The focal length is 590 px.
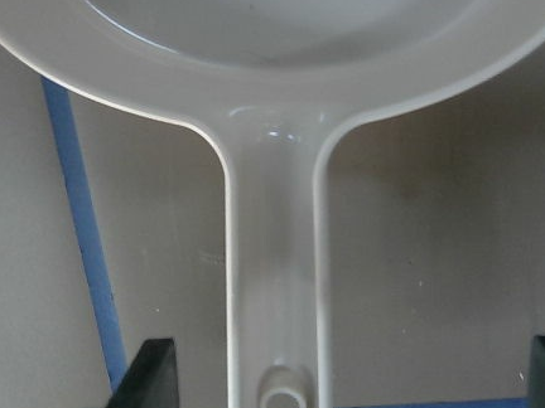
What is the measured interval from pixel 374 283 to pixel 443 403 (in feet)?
0.221

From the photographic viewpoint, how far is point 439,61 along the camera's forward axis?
208mm

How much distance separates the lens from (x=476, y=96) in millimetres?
227

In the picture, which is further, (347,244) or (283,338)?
(347,244)

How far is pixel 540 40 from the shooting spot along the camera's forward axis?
0.624 feet

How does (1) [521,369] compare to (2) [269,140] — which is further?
(1) [521,369]

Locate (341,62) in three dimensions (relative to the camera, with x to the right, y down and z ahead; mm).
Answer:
(26, -54, 225)

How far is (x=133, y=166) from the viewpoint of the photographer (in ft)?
0.811

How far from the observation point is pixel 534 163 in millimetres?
231

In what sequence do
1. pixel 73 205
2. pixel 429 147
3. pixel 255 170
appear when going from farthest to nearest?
1. pixel 73 205
2. pixel 429 147
3. pixel 255 170

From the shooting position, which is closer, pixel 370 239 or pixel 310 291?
pixel 310 291

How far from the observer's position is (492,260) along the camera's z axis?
24.4cm

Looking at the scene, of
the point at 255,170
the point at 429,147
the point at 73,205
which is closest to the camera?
the point at 255,170

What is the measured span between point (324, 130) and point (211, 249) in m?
0.087

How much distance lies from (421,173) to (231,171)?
0.284 feet

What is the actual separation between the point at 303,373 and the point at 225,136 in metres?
0.087

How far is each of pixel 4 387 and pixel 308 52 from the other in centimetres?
20.8

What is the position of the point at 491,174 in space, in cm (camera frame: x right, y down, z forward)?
(8.9, -1.2, 23.4)

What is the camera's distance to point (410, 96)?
19.5 cm

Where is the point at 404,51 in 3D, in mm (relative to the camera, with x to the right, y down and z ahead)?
(50, -58, 221)

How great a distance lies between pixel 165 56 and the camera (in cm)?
22.9

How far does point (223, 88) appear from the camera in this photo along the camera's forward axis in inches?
8.52

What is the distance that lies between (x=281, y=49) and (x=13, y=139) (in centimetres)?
11.7
